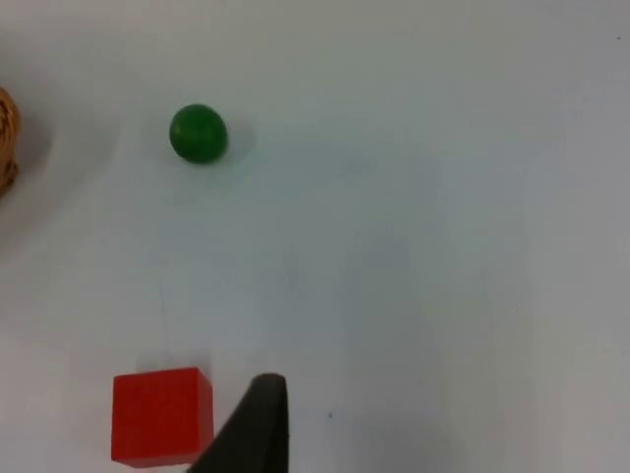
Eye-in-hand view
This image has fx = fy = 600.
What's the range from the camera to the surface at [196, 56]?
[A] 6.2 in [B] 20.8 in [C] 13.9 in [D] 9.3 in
B
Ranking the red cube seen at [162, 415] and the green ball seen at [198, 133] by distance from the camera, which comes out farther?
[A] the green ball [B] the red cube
A
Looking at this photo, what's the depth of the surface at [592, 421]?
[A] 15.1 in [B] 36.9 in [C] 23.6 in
A
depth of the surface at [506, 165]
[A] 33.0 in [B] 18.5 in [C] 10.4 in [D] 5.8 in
B
